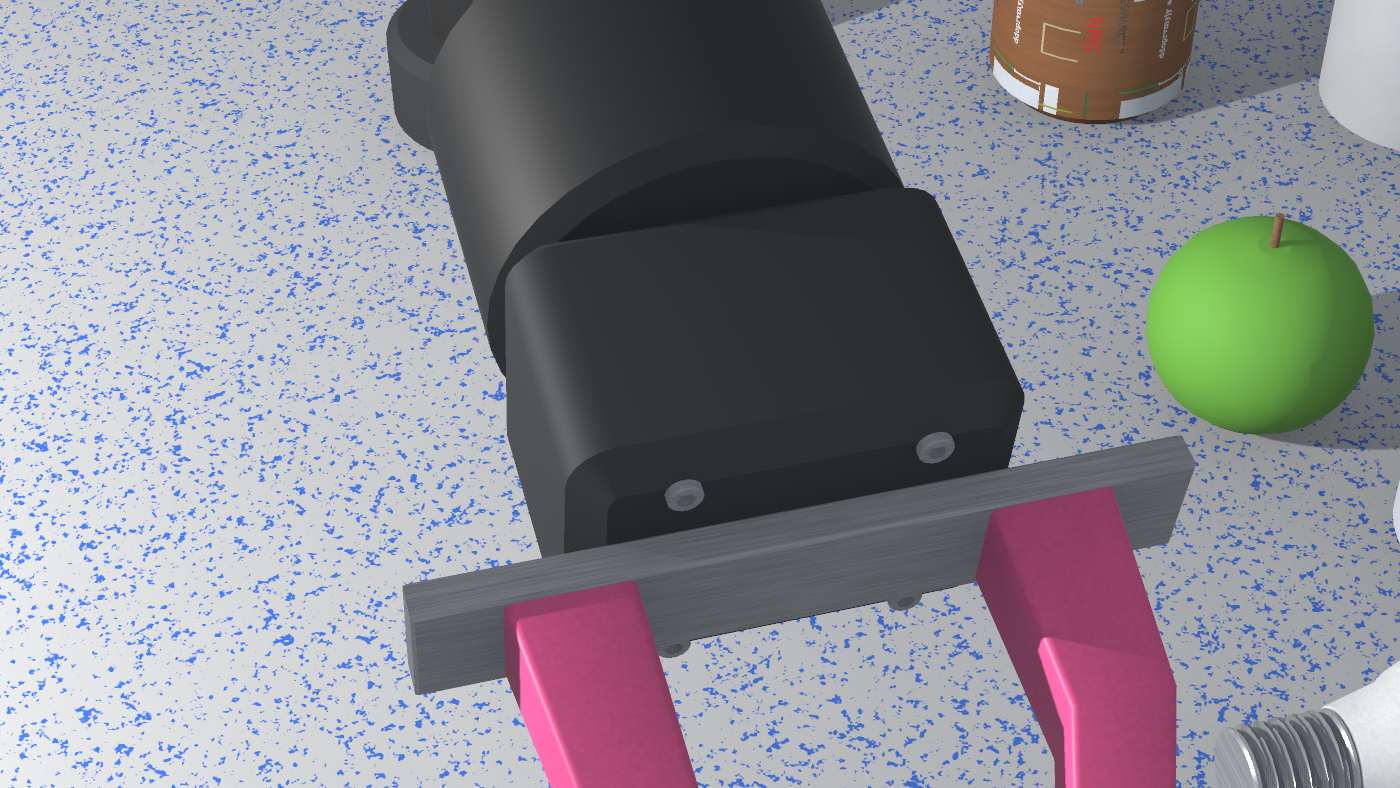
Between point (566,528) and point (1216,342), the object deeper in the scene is point (1216,342).
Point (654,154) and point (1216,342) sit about 348 mm from each other.
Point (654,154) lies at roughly 330 mm from the camera.
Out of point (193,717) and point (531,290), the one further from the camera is point (193,717).
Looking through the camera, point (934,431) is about 317 mm away.
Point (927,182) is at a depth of 767 mm.
